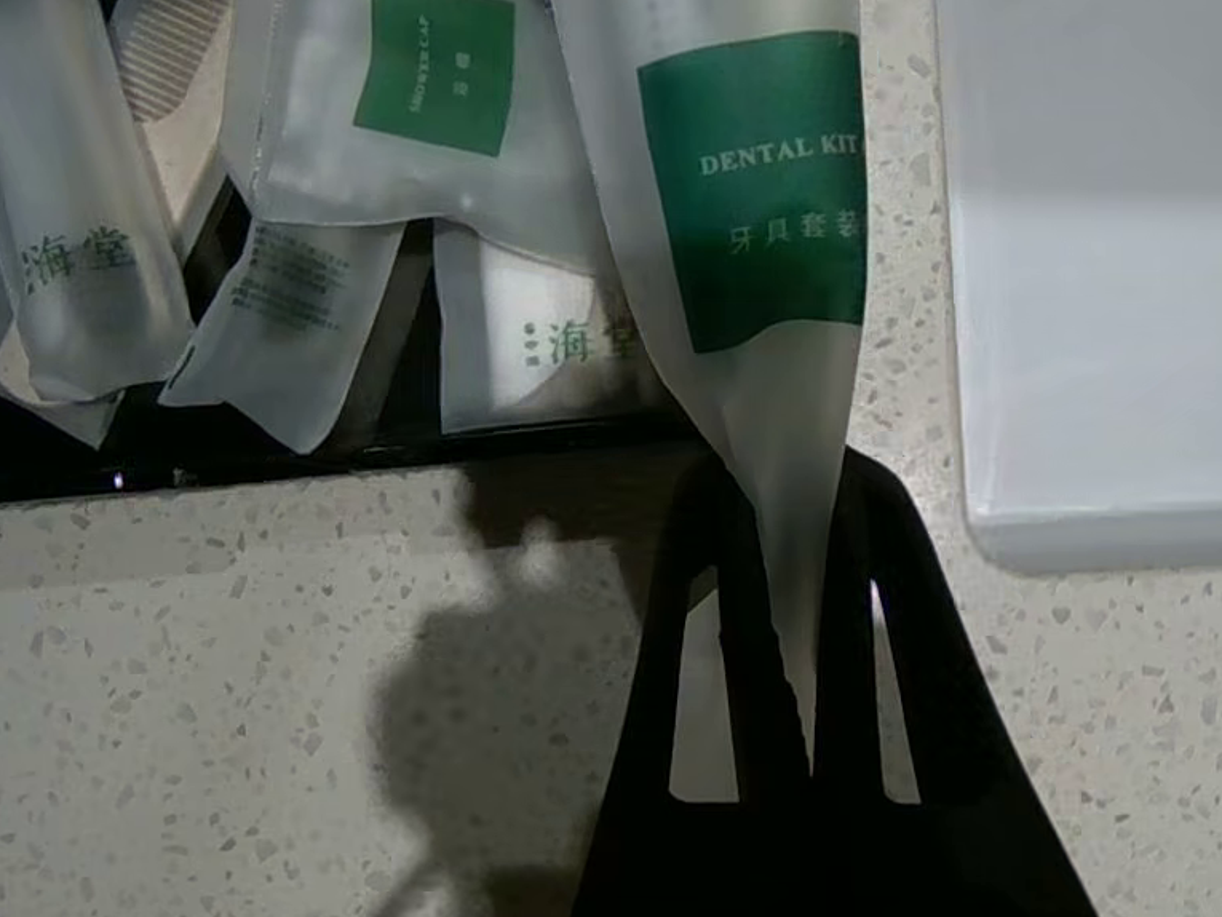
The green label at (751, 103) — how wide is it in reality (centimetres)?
2.1cm or so.
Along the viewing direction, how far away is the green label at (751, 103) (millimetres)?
Depth: 100mm.
